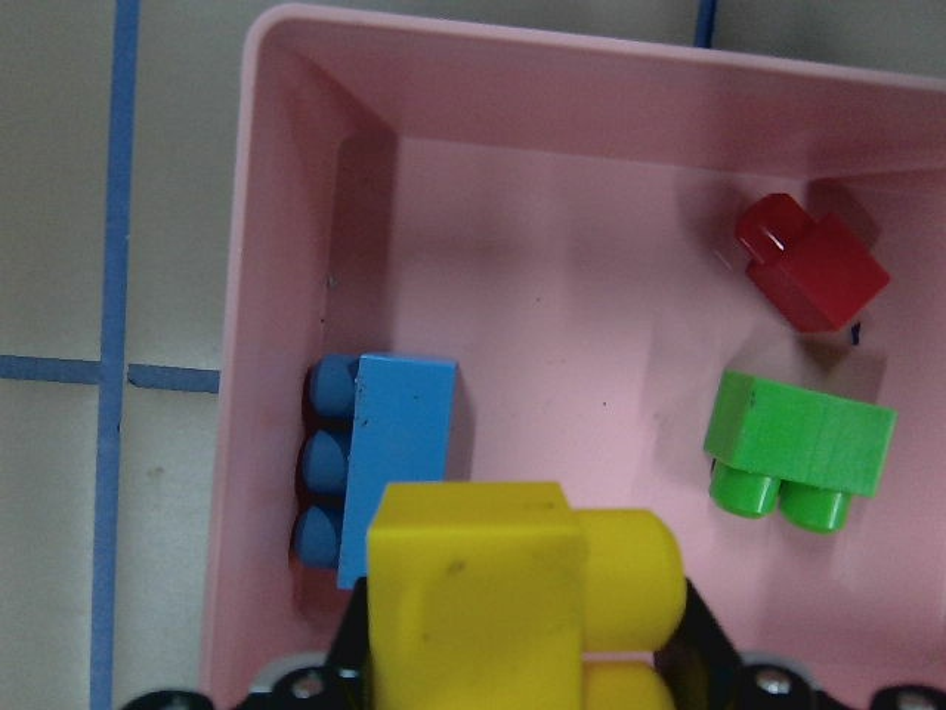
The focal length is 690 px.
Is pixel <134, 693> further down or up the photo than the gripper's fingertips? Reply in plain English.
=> In the photo, pixel <134, 693> appears further down.
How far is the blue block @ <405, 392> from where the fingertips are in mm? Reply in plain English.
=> The blue block @ <405, 392> is 125 millimeters away.
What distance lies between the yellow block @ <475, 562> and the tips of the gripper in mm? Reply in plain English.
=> About 53 millimeters straight-line.
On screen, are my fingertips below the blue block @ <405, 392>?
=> Yes.
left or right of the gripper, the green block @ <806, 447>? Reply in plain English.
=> From what I can see, right.
